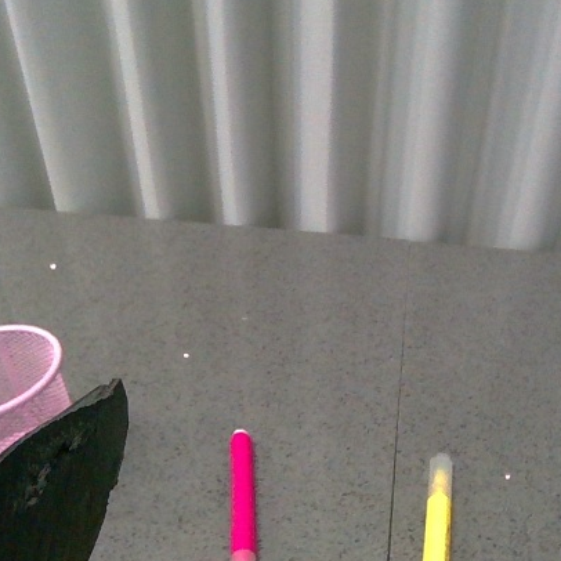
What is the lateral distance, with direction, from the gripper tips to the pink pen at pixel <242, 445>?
left by 2.1 inches

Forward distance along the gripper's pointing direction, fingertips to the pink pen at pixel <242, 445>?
7.9 inches

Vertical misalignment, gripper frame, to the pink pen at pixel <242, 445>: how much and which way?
down by 8.6 inches

